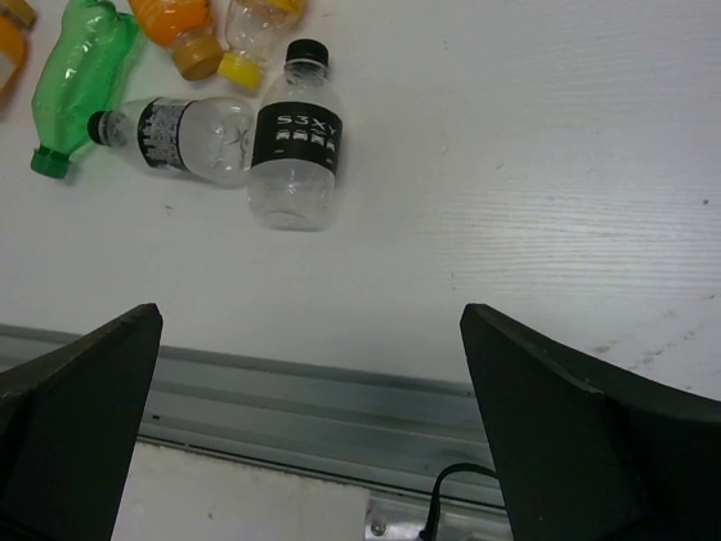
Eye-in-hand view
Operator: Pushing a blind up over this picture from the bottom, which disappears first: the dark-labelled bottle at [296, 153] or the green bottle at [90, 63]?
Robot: The dark-labelled bottle
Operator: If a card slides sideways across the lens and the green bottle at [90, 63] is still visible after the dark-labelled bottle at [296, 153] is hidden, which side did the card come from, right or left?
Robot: Right
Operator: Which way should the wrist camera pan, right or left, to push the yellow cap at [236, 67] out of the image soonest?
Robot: Right
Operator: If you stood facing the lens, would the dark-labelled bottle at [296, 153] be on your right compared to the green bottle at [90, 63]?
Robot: No
